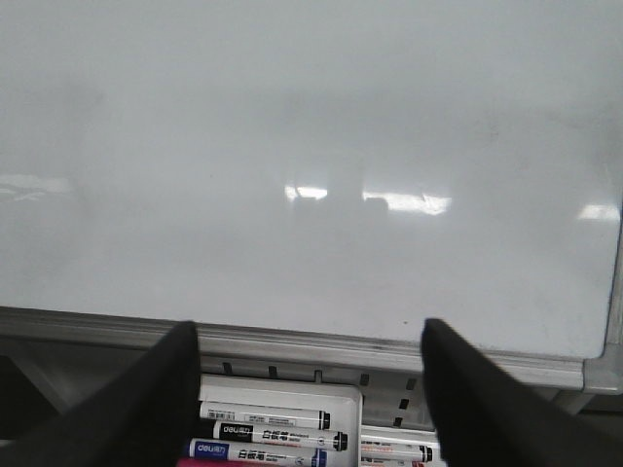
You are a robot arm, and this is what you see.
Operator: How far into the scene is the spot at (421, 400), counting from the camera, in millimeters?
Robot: 432
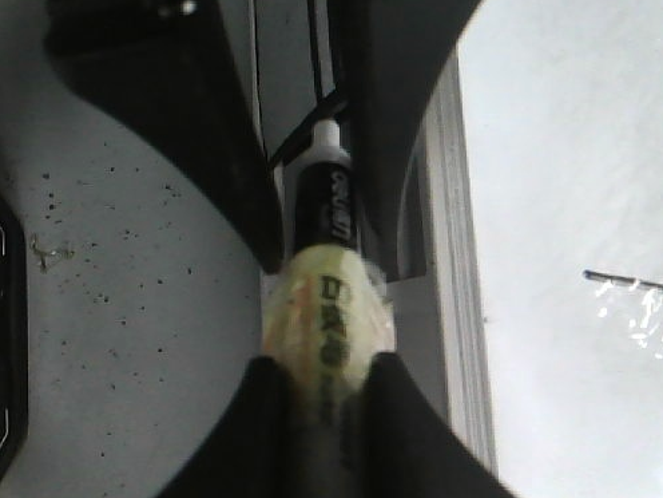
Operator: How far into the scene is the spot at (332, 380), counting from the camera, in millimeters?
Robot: 109
